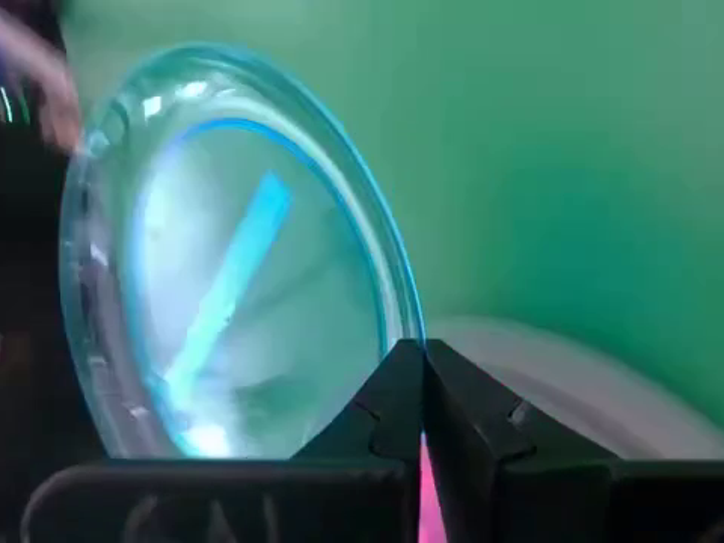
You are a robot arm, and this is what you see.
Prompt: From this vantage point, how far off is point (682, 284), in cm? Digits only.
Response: 16.7

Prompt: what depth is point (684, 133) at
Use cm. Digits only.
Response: 16.5

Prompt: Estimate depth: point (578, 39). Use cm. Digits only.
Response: 18.7

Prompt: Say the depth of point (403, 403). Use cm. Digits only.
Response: 7.3

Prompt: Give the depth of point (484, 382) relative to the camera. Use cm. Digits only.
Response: 8.2

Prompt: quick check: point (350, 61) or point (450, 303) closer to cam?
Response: point (450, 303)

